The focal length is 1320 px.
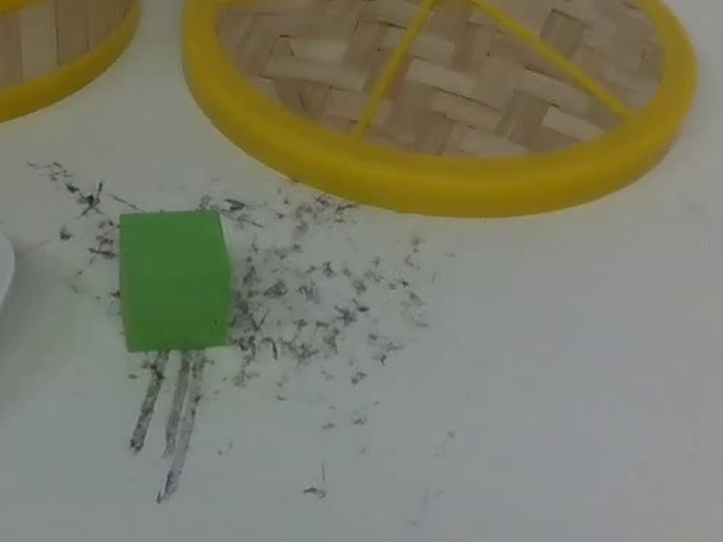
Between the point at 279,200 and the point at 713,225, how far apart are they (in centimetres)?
16.9

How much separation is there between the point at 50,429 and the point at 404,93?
0.688 ft

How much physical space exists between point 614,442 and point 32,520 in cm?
19.1

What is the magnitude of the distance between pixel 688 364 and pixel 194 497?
0.184 meters

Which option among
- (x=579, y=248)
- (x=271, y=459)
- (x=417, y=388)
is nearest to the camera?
(x=271, y=459)

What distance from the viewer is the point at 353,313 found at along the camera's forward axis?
18.75 inches

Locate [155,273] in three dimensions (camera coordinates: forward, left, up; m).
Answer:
(0.431, 0.067, -0.001)

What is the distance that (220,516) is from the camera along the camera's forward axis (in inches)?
15.74

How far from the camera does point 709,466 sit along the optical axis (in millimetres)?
445

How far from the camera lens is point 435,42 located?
0.558 m

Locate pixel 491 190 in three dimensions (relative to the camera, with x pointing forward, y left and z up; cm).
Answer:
(51.9, -4.9, 3.1)

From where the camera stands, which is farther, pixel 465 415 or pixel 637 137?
pixel 637 137

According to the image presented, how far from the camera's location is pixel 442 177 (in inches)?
20.30

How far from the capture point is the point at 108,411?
424 mm

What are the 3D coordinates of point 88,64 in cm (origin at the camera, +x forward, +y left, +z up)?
(55.7, 11.6, 8.8)

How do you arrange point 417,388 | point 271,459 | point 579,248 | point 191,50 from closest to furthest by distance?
1. point 271,459
2. point 417,388
3. point 579,248
4. point 191,50

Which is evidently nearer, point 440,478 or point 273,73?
point 440,478

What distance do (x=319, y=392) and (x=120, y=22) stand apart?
215 millimetres

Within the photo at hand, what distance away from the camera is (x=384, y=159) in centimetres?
51.7

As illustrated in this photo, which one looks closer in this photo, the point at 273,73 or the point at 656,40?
the point at 273,73

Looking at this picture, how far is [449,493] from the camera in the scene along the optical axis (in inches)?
16.57

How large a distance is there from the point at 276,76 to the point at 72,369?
0.169 metres

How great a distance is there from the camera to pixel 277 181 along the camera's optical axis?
0.528 meters
